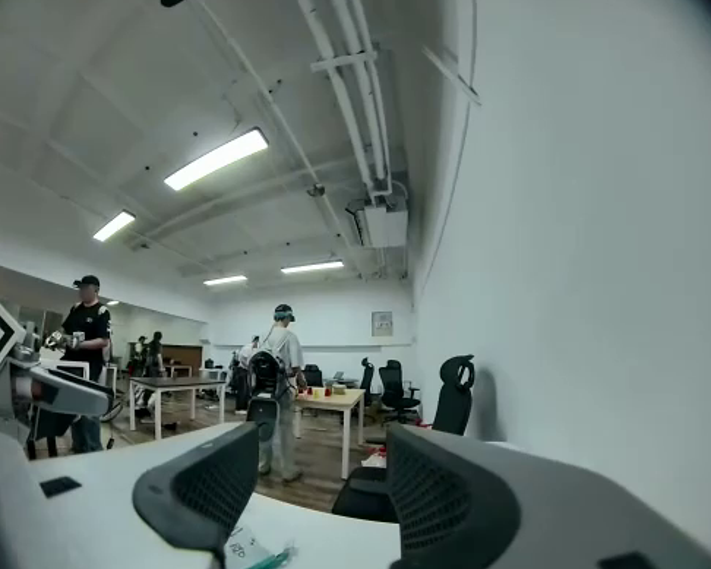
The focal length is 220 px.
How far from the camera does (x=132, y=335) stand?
3771mm

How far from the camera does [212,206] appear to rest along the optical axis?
3161 millimetres

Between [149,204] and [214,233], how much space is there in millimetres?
1325

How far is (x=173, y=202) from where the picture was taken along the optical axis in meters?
2.945

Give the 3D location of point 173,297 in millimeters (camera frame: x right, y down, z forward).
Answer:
(-4605, 216, 4501)

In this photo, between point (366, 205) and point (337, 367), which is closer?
point (366, 205)

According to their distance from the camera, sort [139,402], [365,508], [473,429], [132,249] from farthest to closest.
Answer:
[132,249] → [139,402] → [473,429] → [365,508]

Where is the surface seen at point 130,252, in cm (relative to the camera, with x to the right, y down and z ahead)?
(-499.1, -92.9, 351.4)

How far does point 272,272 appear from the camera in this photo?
5249 millimetres

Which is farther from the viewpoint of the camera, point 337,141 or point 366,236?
point 366,236

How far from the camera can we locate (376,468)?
1098 mm

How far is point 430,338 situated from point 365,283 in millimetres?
2724

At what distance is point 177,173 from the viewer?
1.678 metres

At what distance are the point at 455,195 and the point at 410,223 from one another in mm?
2116

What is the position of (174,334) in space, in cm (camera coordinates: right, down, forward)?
(-489.2, 125.5, 470.9)

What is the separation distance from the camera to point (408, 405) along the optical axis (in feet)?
11.258

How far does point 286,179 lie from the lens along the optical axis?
9.212 ft

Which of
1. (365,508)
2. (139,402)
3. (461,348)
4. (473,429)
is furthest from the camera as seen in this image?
(139,402)

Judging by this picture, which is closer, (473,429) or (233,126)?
(473,429)

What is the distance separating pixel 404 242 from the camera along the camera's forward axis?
11.115 ft

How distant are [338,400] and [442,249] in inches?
68.22

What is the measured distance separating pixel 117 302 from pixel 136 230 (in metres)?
1.890

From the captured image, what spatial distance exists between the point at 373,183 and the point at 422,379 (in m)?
3.157
